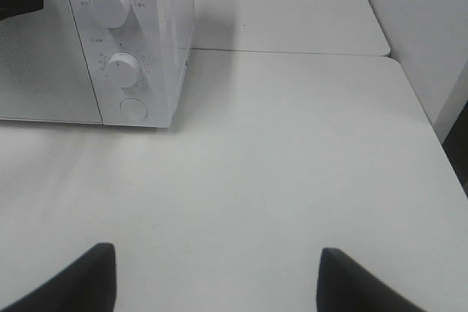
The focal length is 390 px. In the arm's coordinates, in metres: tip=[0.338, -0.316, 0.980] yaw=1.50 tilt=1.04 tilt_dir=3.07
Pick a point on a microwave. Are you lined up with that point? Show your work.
Microwave: pixel (51, 86)
Going straight down, the gripper lands: below the picture
Offset right in the picture ≈ -0.202 m
Offset up in the picture ≈ 0.342 m
Picture right, in the arm's axes = (cos(yaw), sin(yaw)) = (cos(1.50), sin(1.50)) = (0.071, 0.997)
Picture up, in the arm's axes = (-sin(yaw), cos(yaw)) = (-0.997, 0.071)
Move = offset right × picture right + offset up × picture up = -0.202 × (0.071, 0.997) + 0.342 × (-0.997, 0.071) = (-0.355, -0.177) m
Goal = tip + move = (0.338, -0.316) + (-0.355, -0.177) = (-0.017, -0.493) m
Distance to move = √((-0.355)² + (-0.177)²) = 0.397 m
Lined up (within 0.02 m)? 0.397 ≥ 0.02, so no
